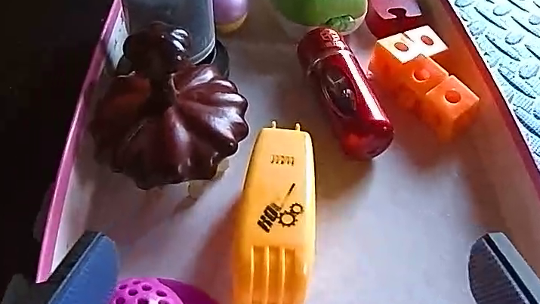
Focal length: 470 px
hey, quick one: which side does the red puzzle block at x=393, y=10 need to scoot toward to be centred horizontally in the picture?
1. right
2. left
2
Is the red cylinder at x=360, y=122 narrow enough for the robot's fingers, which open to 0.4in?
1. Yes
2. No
2
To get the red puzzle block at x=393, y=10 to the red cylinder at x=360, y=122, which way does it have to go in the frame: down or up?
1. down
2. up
1
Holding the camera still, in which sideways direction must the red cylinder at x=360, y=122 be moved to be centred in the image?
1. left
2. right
1
